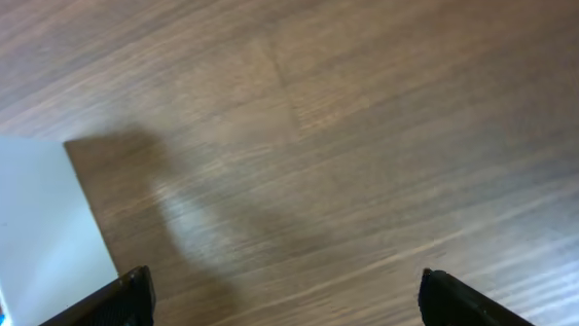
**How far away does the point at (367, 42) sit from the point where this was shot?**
I'd estimate 28.0 centimetres.

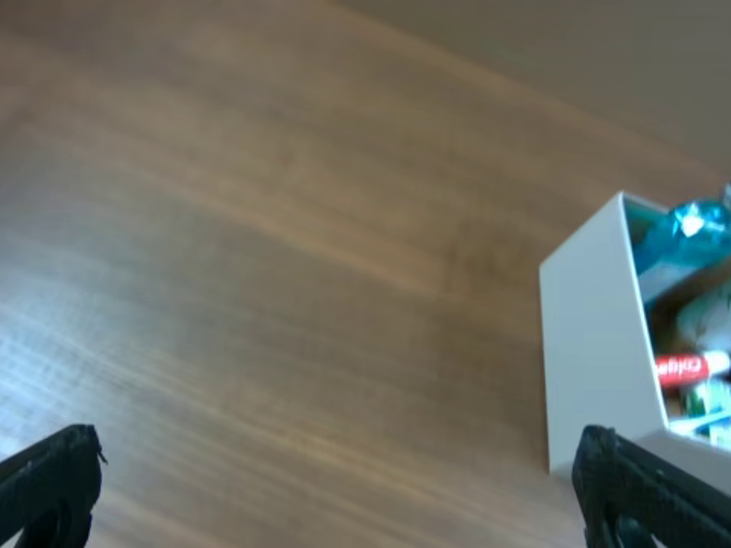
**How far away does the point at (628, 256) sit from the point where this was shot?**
I'd estimate 33.5 centimetres.

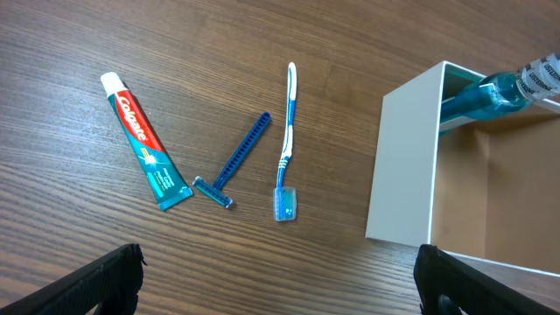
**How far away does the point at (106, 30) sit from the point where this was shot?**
I'd estimate 30.1 centimetres.

